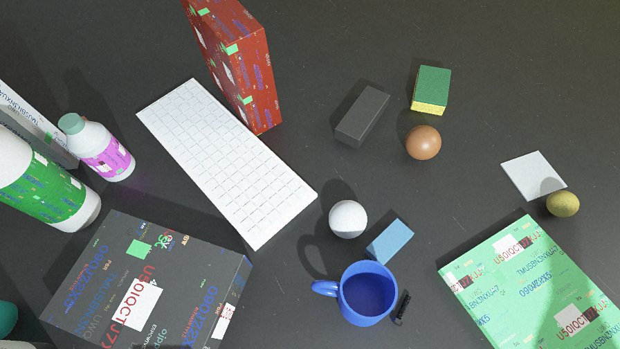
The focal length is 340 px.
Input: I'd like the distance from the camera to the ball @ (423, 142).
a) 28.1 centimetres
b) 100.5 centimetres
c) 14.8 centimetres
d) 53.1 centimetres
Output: d) 53.1 centimetres
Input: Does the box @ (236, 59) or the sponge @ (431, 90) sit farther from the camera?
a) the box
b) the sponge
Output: b) the sponge
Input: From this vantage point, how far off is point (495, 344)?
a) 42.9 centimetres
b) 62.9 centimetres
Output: a) 42.9 centimetres
